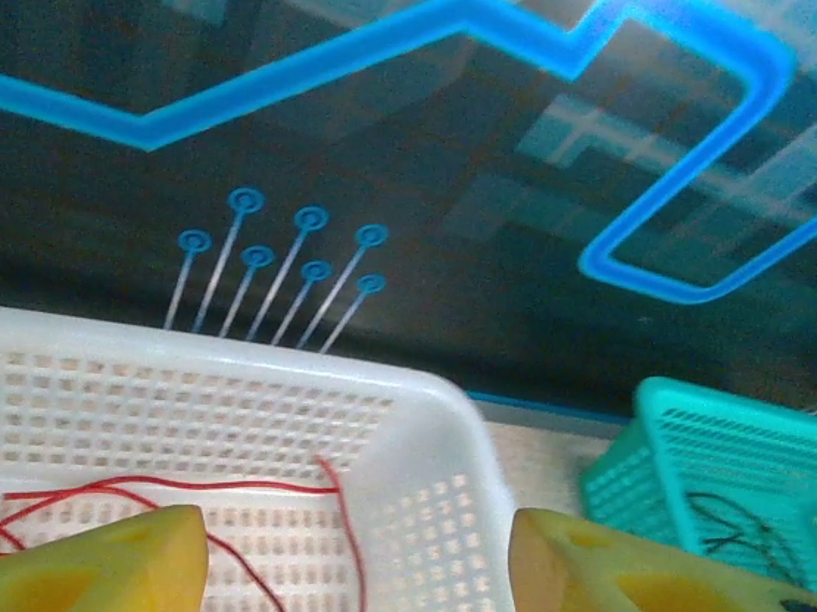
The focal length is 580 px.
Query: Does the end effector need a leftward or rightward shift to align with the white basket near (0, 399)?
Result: My answer: left.
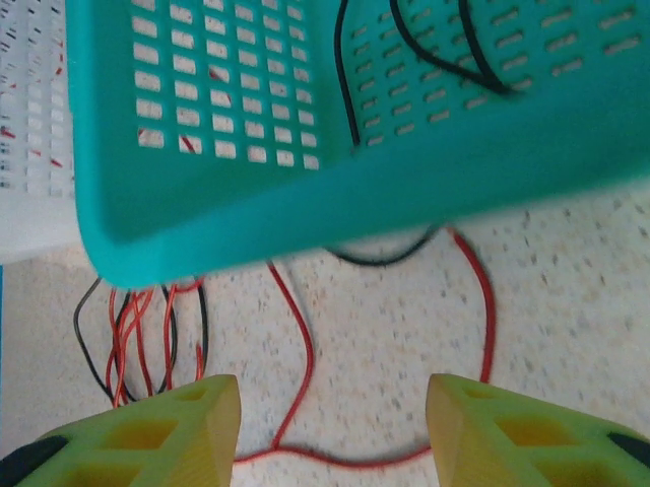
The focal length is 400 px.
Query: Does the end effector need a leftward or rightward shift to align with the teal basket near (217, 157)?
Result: My answer: left.
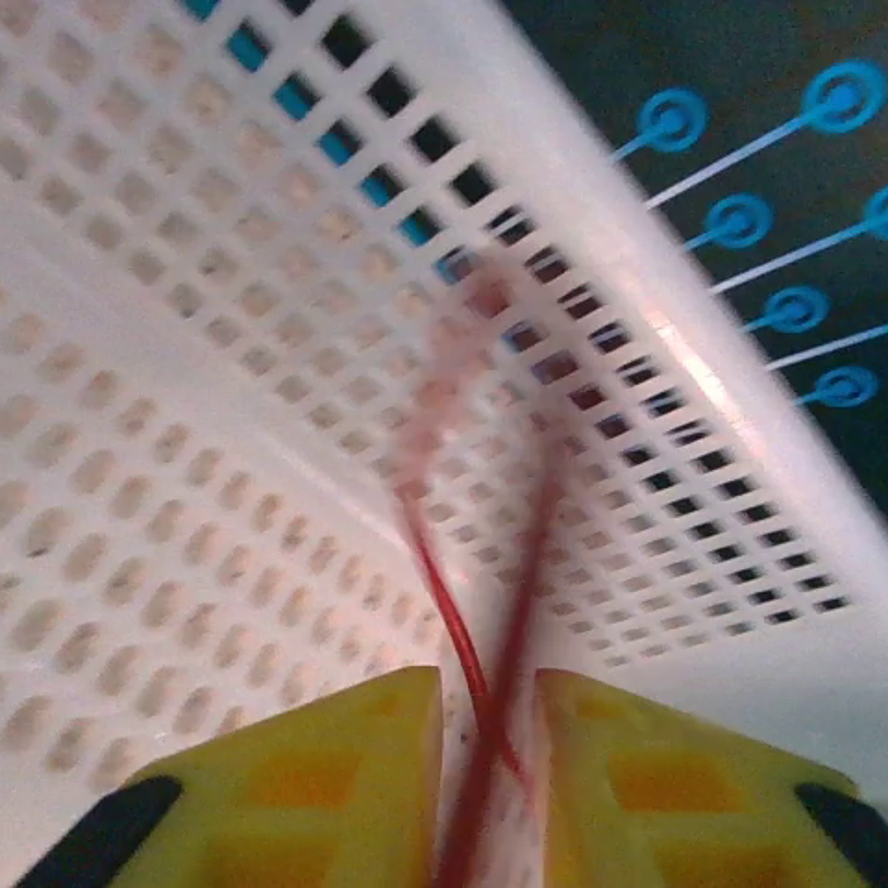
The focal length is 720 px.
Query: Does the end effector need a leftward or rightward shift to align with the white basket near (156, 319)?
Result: My answer: left.
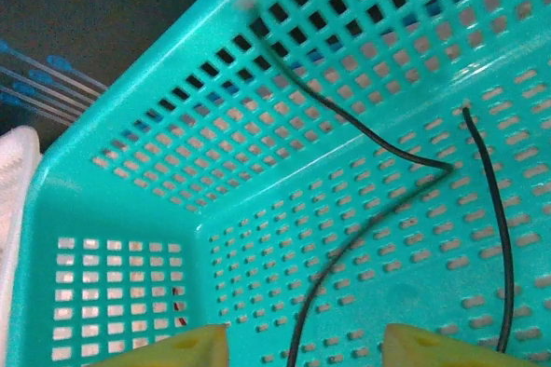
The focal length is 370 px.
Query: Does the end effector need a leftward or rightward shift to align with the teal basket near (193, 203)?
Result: My answer: left.
